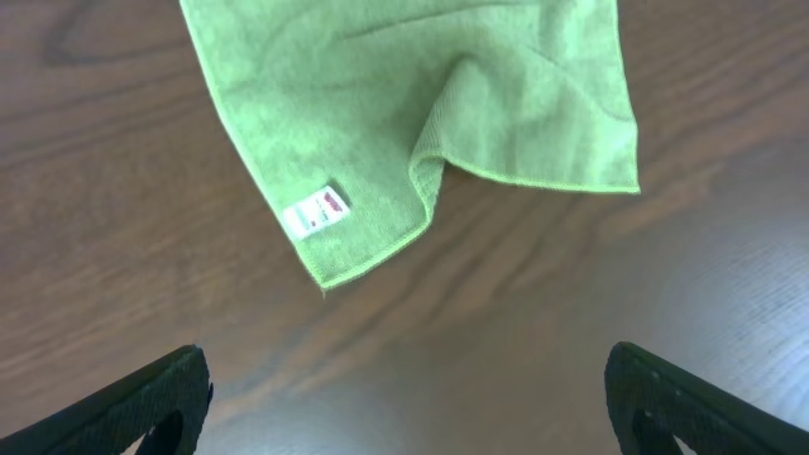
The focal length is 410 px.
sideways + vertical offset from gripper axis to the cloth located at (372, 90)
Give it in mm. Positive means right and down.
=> (-20, -40)
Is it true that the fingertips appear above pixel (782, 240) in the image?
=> no
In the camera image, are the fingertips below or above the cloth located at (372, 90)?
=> below
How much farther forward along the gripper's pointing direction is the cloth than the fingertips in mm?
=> 212
